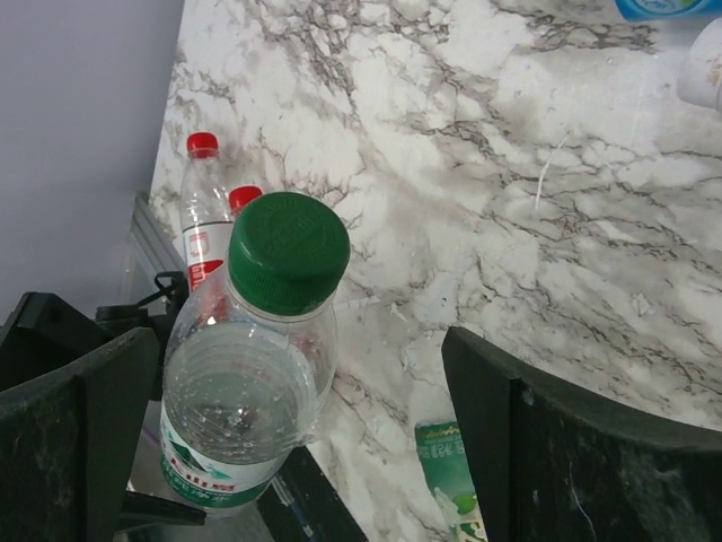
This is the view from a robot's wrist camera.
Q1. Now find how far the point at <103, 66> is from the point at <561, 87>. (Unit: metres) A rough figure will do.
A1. 0.59 m

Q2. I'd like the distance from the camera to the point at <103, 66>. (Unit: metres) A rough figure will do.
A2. 0.61 m

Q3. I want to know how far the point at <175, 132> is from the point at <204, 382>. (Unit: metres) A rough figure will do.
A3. 0.54 m

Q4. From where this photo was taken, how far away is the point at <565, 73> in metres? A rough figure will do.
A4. 0.26 m

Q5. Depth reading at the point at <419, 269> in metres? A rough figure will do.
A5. 0.34 m

